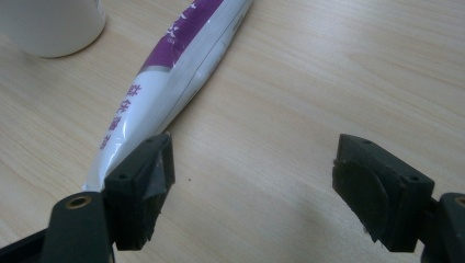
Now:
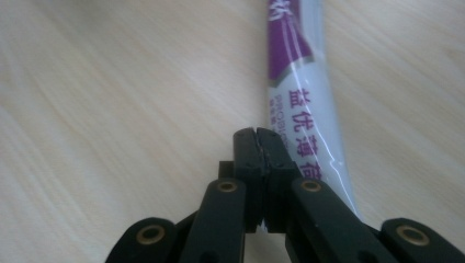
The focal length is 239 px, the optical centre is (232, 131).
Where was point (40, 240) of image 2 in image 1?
out of view
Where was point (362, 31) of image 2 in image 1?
[281, 52]
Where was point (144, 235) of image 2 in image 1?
on the gripper
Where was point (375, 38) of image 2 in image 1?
[293, 55]
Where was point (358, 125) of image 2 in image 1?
[295, 125]
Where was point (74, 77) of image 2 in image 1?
[31, 137]
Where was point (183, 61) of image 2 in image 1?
hidden
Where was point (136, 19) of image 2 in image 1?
[87, 76]
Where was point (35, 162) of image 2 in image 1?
out of view
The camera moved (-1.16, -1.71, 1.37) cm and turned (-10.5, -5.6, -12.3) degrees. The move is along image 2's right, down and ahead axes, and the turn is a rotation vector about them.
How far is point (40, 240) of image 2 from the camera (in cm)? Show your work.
In image 1: out of view, so can't triangulate
Depth ≈ 11.6 cm
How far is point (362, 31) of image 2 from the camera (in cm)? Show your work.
In image 1: (281, 52)
Lens distortion: small
With the camera's turn undone = (281, 52) rotated by (10.5, 5.6, 12.3) degrees = (334, 13)
Disparity in x = 334 - 362 = -28 px
Pixels from centre = 334 - 232 = 102 px
Depth = (focal length × move right - pixels from centre × move ahead) / disparity = (239 × (-1.16) - 102 × 1.37) / (-28) = (-277.24 - 139.74) / (-28) = -416.98 / (-28) = 14.9 cm
